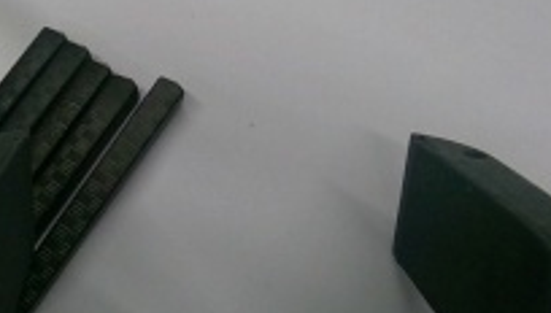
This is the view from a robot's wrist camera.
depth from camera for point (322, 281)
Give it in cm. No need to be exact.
I'd estimate 11 centimeters.
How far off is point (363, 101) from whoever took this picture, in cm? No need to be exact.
Looks like 13 centimeters.
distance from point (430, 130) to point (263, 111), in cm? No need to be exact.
It's about 3 centimeters.
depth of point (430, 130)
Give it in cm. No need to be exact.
It's 13 centimeters away.
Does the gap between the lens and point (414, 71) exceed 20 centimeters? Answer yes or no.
no
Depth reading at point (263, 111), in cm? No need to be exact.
I'd estimate 12 centimeters.
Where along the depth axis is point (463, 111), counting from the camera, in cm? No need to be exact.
Around 13 centimeters.
